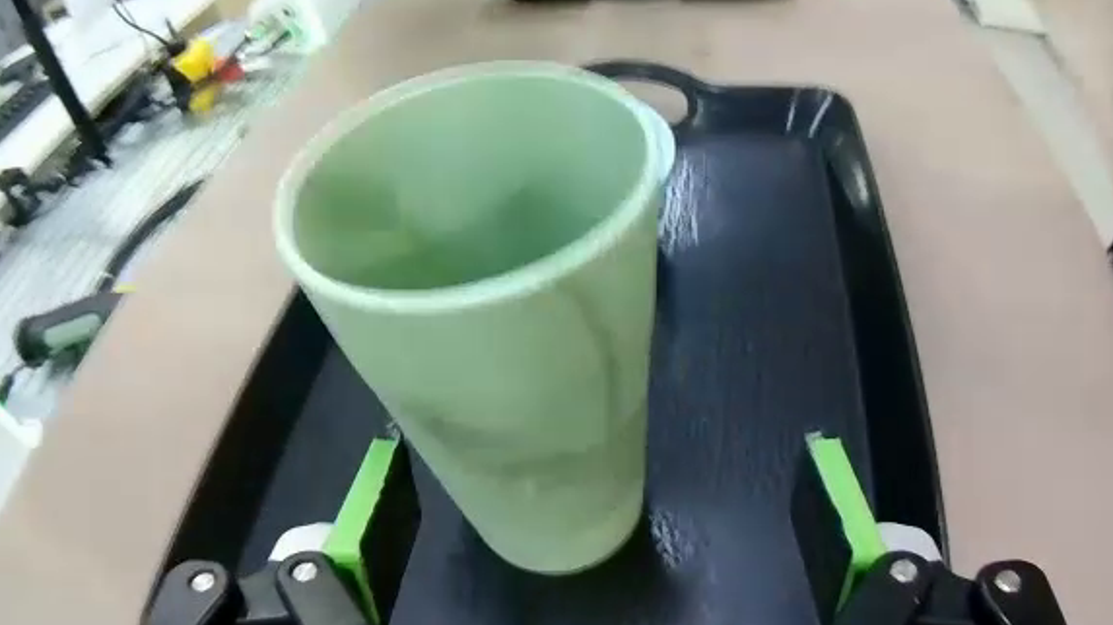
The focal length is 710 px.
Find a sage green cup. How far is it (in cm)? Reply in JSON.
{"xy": [467, 220], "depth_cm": 20.2}
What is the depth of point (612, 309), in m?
0.143
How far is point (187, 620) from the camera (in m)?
0.075
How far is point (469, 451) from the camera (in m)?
0.163
